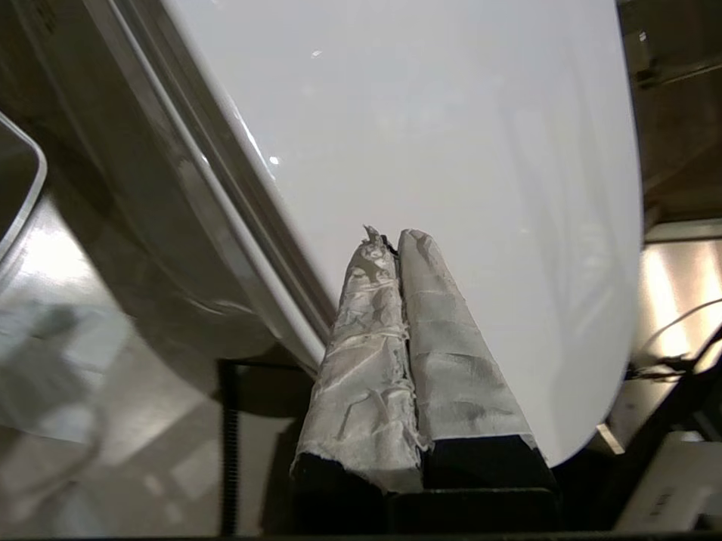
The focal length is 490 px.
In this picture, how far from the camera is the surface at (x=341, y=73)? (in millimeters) about 272 mm
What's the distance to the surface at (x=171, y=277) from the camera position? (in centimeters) about 65.3 cm
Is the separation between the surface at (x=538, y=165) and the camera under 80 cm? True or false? true
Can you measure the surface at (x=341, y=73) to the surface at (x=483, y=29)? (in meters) about 0.130 m
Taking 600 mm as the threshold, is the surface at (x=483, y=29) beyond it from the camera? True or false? false
